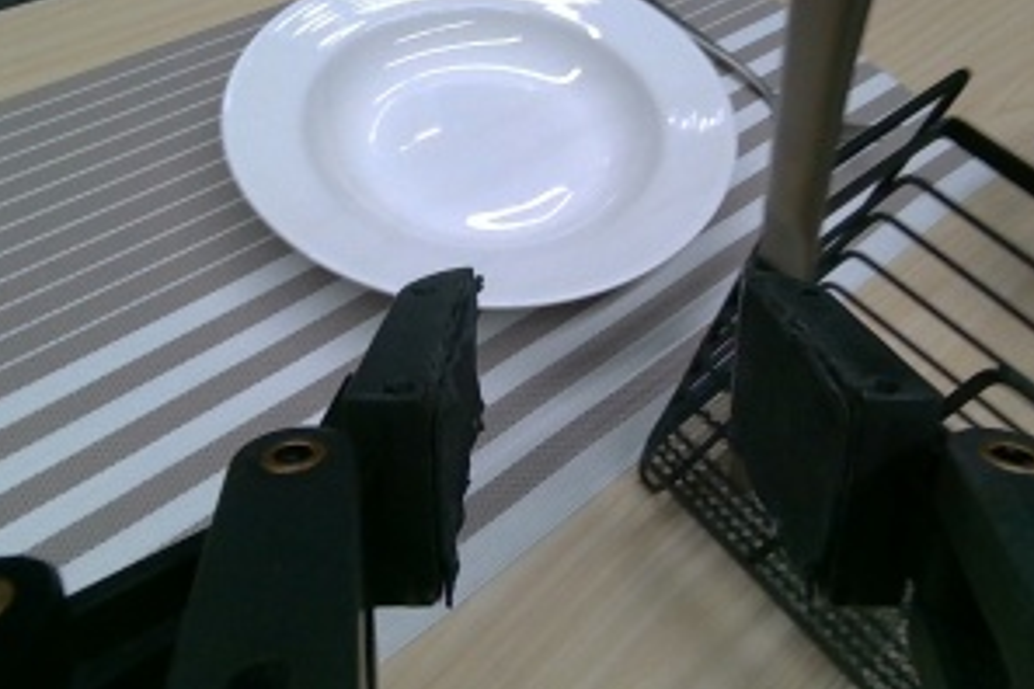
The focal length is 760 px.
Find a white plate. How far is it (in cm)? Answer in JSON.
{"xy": [478, 113], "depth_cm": 35.0}
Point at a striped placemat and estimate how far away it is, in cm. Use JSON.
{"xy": [113, 328], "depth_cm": 27.7}
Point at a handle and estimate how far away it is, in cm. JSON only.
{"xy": [805, 127], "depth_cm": 12.2}
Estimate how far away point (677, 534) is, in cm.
25.2
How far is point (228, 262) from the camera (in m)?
0.298
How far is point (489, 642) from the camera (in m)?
0.228
